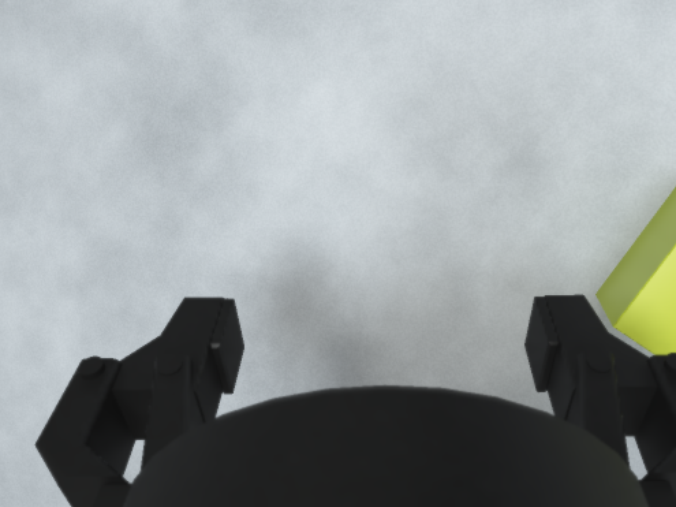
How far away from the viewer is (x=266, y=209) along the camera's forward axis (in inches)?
8.81

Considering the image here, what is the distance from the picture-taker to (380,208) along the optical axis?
0.209m

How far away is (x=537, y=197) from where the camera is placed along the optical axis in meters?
0.190

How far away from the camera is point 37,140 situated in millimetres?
256

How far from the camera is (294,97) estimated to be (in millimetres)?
215

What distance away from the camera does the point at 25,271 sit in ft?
0.872

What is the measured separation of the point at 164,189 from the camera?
0.780 feet

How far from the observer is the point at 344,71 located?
0.681 feet

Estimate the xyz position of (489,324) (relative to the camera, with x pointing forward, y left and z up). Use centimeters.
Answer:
(20.0, -5.3, -2.5)

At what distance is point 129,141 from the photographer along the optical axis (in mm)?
241

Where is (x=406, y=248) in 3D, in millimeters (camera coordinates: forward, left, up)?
(207, -25, 2)

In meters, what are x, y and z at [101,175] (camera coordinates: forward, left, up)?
(0.247, 0.097, 0.033)

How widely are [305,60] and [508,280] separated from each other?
0.109 meters
